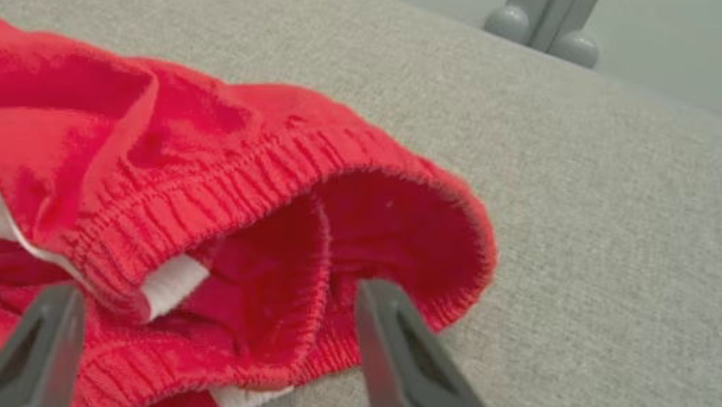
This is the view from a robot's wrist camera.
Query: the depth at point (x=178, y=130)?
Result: 6.3 inches
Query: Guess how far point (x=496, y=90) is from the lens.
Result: 13.1 inches
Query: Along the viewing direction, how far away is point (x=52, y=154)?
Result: 6.0 inches
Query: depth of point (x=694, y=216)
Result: 11.5 inches
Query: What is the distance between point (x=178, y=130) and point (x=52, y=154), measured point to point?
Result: 1.2 inches
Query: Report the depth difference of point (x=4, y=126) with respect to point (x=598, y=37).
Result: -21.7 inches
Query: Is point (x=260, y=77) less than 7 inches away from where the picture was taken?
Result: no
